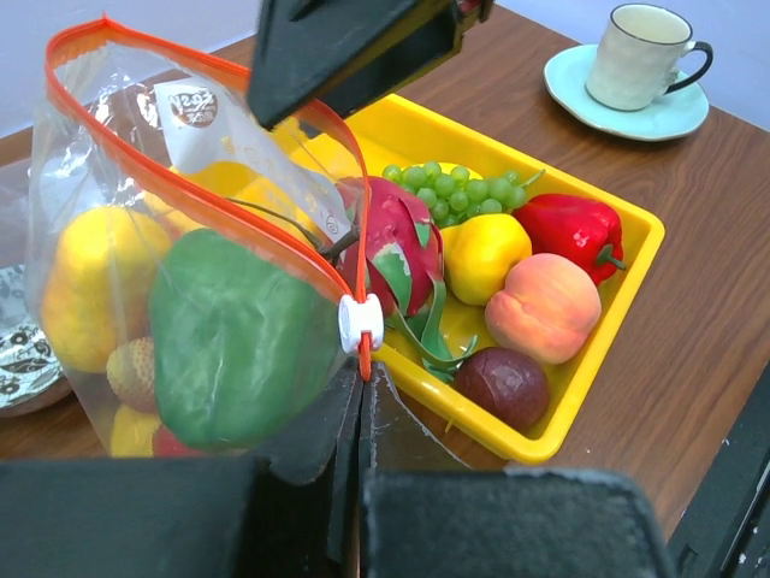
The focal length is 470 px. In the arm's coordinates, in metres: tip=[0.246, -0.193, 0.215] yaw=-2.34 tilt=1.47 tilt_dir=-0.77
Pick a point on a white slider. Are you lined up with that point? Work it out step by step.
White slider: at (360, 323)
Spot straight below the gripper: (366, 370)
Gap right in the image ≈ -0.001 m
Gap up in the image ≈ 0.003 m
Image right, in the arm's axes = (cos(yaw), sin(yaw)) = (cos(-2.34), sin(-2.34)) = (-0.696, -0.718)
Image up, in the arm's axes = (-sin(yaw), cos(yaw)) = (0.718, -0.696)
Move = gap right × image right + gap up × image up = -0.001 × (-0.696, -0.718) + 0.003 × (0.718, -0.696) = (0.003, -0.001) m
New position = tip + move = (0.246, -0.193) + (0.003, -0.001) = (0.249, -0.194) m
Length of the move = √(0.003² + (-0.001)²) = 0.003 m
Lined up (within 0.02 m)? 0.003 < 0.02, so yes
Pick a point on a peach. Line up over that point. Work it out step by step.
Peach: at (542, 306)
Spot straight below the gripper: (366, 370)
Gap right in the image ≈ 0.114 m
Gap up in the image ≈ 0.115 m
Image right, in the arm's axes = (cos(yaw), sin(yaw)) = (cos(-2.34), sin(-2.34)) = (-0.696, -0.718)
Image up, in the arm's axes = (-sin(yaw), cos(yaw)) = (0.718, -0.696)
Move = gap right × image right + gap up × image up = 0.114 × (-0.696, -0.718) + 0.115 × (0.718, -0.696) = (0.003, -0.162) m
New position = tip + move = (0.246, -0.193) + (0.003, -0.162) = (0.249, -0.355) m
Length of the move = √(0.003² + (-0.162)²) = 0.162 m
Lined up already (within 0.02 m)? 0.162 ≥ 0.02, so no
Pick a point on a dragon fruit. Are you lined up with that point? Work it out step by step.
Dragon fruit: at (391, 242)
Spot straight below the gripper: (366, 370)
Gap right in the image ≈ 0.011 m
Gap up in the image ≈ 0.153 m
Image right, in the arm's axes = (cos(yaw), sin(yaw)) = (cos(-2.34), sin(-2.34)) = (-0.696, -0.718)
Image up, in the arm's axes = (-sin(yaw), cos(yaw)) = (0.718, -0.696)
Move = gap right × image right + gap up × image up = 0.011 × (-0.696, -0.718) + 0.153 × (0.718, -0.696) = (0.102, -0.114) m
New position = tip + move = (0.246, -0.193) + (0.102, -0.114) = (0.348, -0.307) m
Length of the move = √(0.102² + (-0.114)²) = 0.153 m
Lined up (within 0.02 m)? 0.153 ≥ 0.02, so no
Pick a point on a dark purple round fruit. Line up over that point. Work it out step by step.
Dark purple round fruit: at (505, 382)
Spot straight below the gripper: (366, 370)
Gap right in the image ≈ 0.086 m
Gap up in the image ≈ 0.065 m (measured in the arm's xy plane; from this camera angle, the point appears below the landing spot)
Image right, in the arm's axes = (cos(yaw), sin(yaw)) = (cos(-2.34), sin(-2.34)) = (-0.696, -0.718)
Image up, in the arm's axes = (-sin(yaw), cos(yaw)) = (0.718, -0.696)
Move = gap right × image right + gap up × image up = 0.086 × (-0.696, -0.718) + 0.065 × (0.718, -0.696) = (-0.013, -0.107) m
New position = tip + move = (0.246, -0.193) + (-0.013, -0.107) = (0.233, -0.300) m
Length of the move = √((-0.013)² + (-0.107)²) = 0.108 m
Lined up already (within 0.02 m)? 0.108 ≥ 0.02, so no
